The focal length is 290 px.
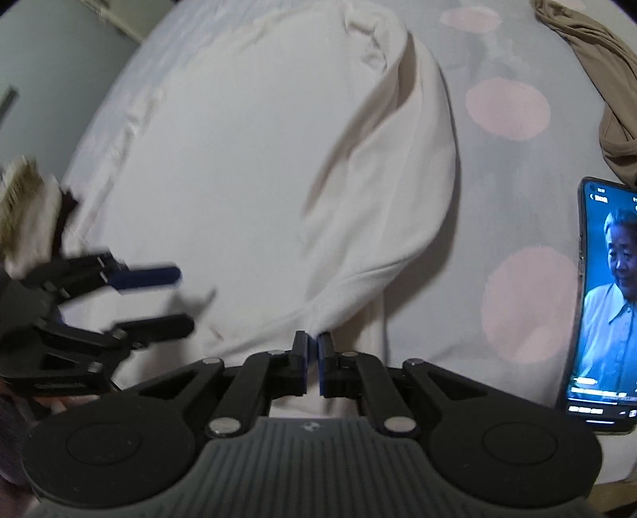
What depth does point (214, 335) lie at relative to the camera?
24.5cm

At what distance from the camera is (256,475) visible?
40 mm

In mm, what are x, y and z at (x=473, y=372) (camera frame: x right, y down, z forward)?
(97, 63, 154)

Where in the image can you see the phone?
(605,307)

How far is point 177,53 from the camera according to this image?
0.54 metres

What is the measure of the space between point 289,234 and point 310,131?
10.4cm

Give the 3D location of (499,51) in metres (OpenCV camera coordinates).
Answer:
(0.181, -0.211, 0.190)

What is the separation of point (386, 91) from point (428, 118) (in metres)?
0.04

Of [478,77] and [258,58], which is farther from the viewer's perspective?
[258,58]

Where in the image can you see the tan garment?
[589, 52]

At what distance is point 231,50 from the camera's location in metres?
0.39

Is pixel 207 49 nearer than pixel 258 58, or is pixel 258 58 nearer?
pixel 258 58

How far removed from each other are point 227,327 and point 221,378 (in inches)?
6.41

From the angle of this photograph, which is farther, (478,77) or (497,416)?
(478,77)

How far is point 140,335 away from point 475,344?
0.667 feet

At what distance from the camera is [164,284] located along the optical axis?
8.38 inches

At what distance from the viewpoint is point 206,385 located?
0.245ft

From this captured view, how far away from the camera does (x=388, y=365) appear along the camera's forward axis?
176 mm

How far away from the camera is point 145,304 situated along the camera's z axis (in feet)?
0.99
